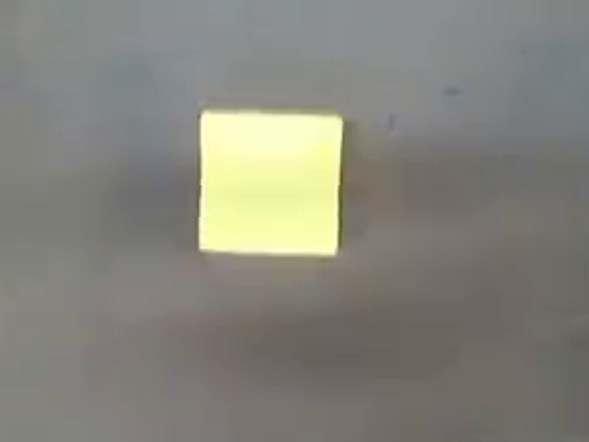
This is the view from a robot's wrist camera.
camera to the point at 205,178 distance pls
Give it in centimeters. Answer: 33.9 cm
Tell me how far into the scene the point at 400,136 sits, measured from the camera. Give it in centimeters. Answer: 39.5 cm
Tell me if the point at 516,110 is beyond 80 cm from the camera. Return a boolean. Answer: false
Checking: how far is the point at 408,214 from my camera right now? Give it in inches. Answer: 15.8 in
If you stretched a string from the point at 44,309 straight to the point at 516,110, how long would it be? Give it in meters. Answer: 0.268 m
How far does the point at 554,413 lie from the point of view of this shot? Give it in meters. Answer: 0.422 m
